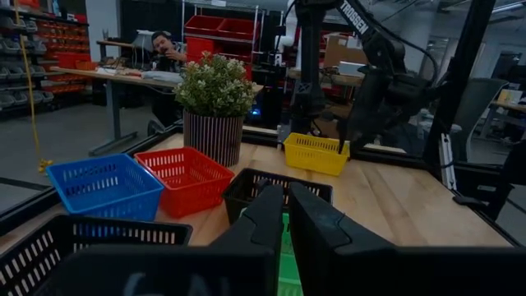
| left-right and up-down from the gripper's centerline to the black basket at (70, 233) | left 228 mm, down 131 mm |
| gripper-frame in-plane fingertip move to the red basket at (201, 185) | left 112 mm, down 141 mm |
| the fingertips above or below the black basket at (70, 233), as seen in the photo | above |
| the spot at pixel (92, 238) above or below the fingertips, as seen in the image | below |
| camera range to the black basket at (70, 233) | 293 mm |
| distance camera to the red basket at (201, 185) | 422 mm |
